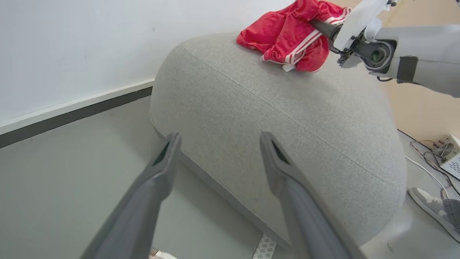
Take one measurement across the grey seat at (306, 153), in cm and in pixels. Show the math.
Actual size ~ 54.3 cm
Edges: (149, 106), (406, 184)
Apparent size = sqrt((406 - 149)**2 + (184 - 106)**2) = 269 px
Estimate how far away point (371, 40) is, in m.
0.303
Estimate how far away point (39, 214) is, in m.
0.386
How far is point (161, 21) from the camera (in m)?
0.626
